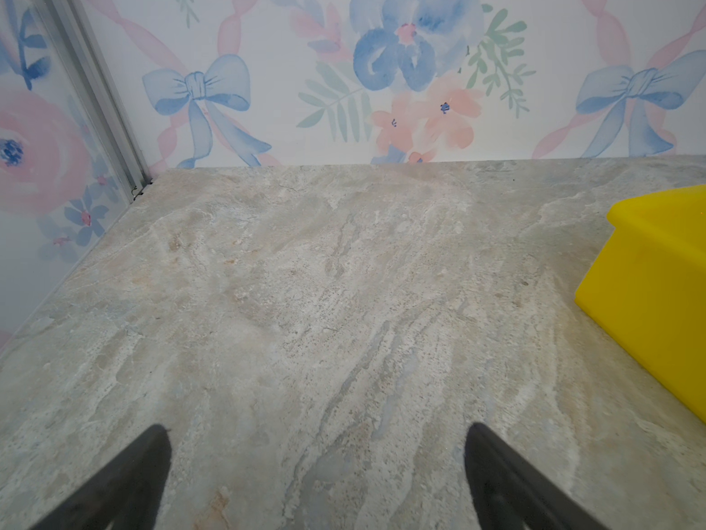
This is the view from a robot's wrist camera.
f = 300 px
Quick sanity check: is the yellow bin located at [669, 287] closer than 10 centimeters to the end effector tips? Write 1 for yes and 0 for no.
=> 0
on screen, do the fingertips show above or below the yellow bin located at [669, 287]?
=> below
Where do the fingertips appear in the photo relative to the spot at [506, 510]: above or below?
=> above
